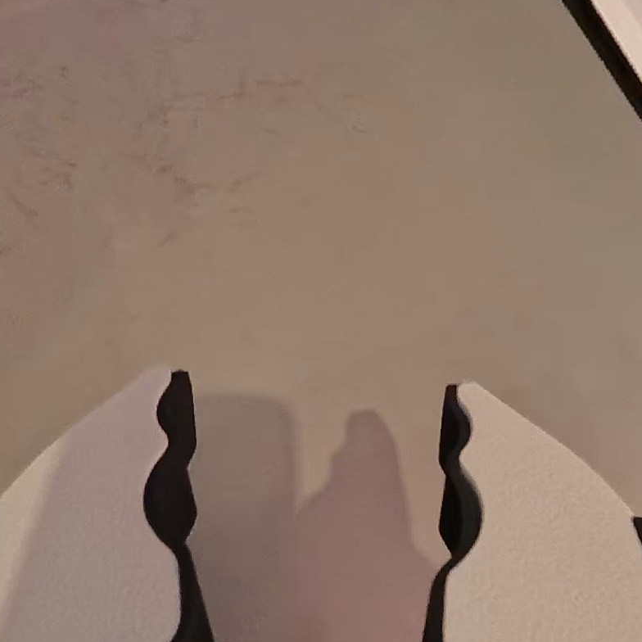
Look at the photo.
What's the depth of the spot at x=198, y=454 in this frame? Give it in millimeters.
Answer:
Around 220 millimeters.
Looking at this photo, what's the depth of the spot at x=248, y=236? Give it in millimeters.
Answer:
That's 260 millimeters.
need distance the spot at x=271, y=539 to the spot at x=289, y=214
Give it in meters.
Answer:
Best guess: 0.125 meters.
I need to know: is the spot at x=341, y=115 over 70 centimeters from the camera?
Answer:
no
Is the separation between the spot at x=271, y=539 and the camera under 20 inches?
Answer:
yes
